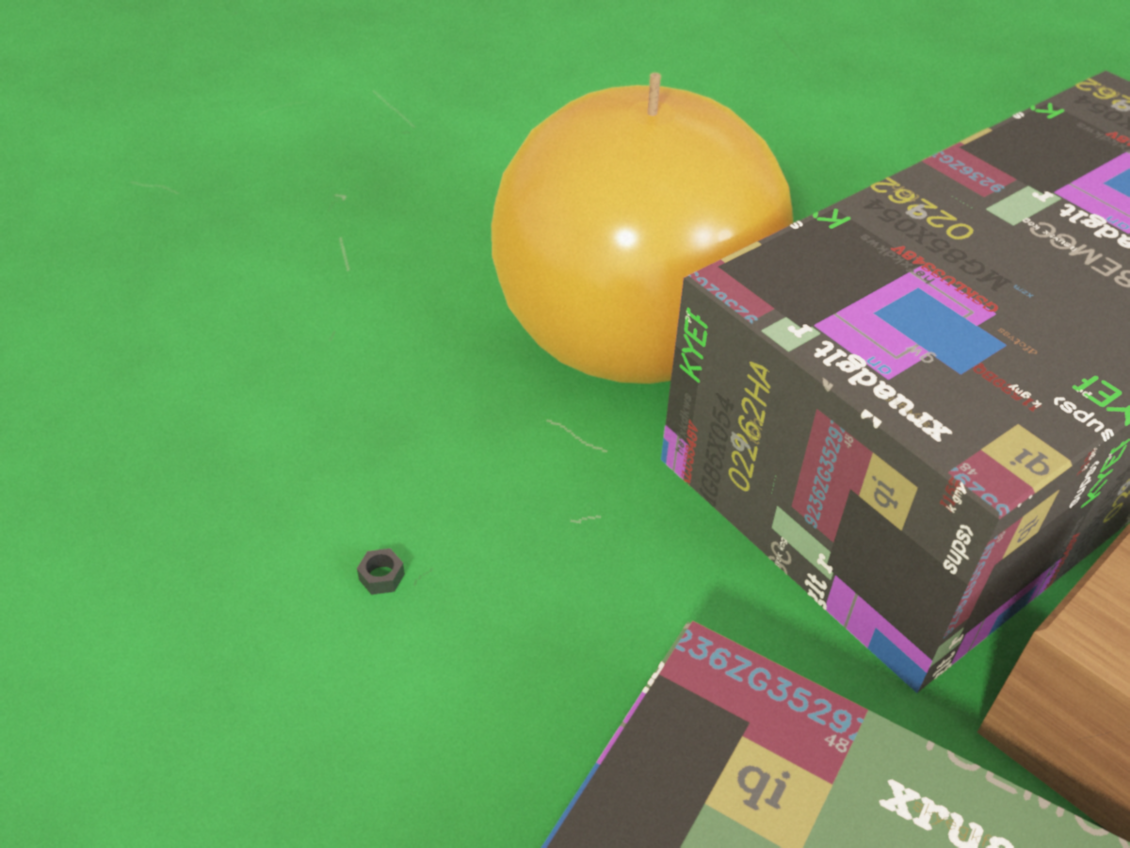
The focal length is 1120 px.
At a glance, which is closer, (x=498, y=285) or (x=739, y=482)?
(x=739, y=482)

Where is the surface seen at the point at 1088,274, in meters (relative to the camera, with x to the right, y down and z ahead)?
(0.120, -0.034, 0.257)

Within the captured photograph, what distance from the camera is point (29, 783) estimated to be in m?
0.23

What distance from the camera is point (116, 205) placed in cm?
37.5

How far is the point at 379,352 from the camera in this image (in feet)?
1.07

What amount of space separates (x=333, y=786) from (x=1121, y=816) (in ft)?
0.53

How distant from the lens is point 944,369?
0.23 metres

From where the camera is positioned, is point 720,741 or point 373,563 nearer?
point 720,741

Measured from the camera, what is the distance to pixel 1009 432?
0.725 feet

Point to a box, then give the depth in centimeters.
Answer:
[927, 382], 23.1 centimeters

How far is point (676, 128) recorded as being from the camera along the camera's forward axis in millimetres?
275

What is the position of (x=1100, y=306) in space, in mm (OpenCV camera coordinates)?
(119, -26, 249)

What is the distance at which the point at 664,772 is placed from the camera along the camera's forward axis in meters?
0.21

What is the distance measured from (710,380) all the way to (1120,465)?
9.1cm

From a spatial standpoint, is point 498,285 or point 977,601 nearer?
point 977,601

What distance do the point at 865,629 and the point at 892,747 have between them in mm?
46

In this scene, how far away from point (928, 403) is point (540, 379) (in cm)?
12.4

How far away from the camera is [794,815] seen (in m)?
0.20
